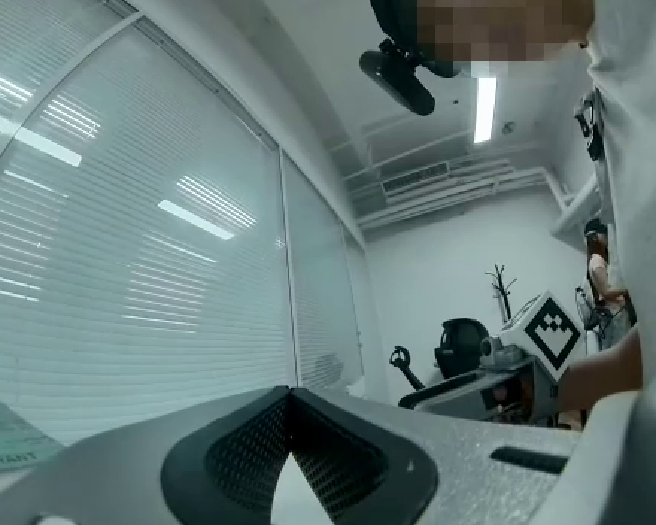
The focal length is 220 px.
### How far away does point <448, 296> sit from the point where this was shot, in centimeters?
291.3 cm

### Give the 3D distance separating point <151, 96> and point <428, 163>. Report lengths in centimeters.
344.9 cm

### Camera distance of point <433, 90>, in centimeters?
212.3 cm

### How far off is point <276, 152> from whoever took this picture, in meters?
1.396 m

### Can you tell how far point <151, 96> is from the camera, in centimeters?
54.8 cm

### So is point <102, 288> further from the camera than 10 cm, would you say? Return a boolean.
true

